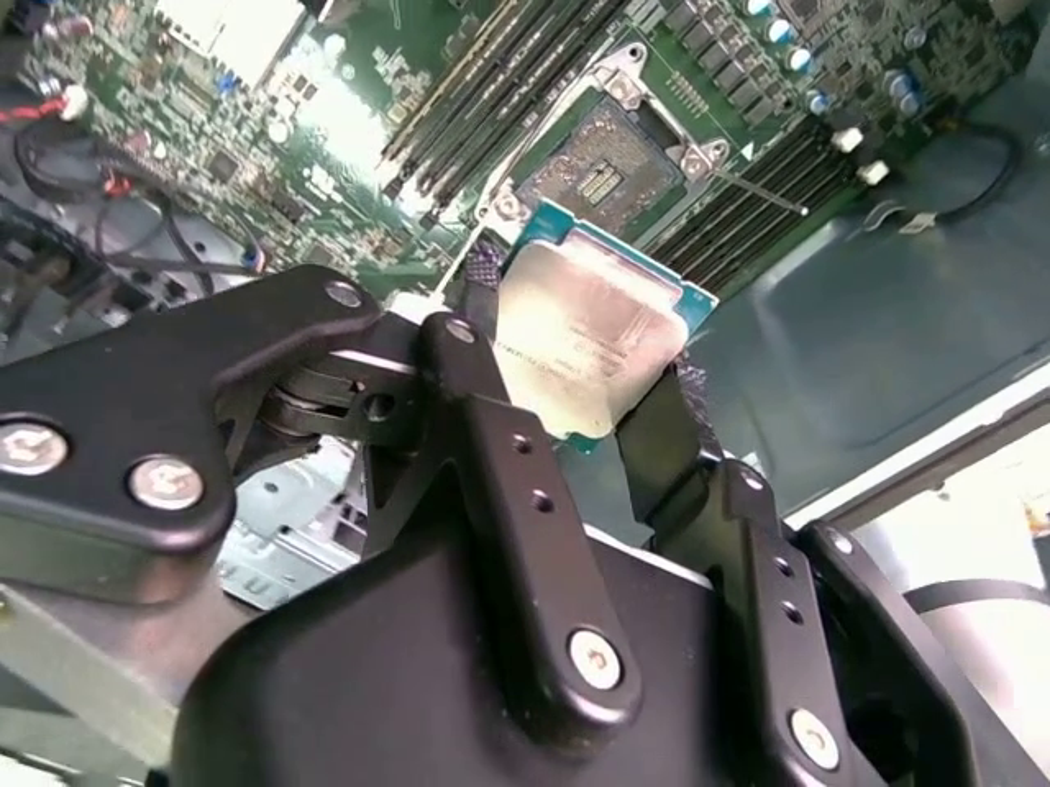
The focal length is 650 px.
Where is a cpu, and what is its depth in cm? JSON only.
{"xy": [593, 320], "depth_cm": 14.1}
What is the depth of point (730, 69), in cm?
26.3
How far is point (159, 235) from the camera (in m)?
0.32
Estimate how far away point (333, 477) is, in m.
0.30
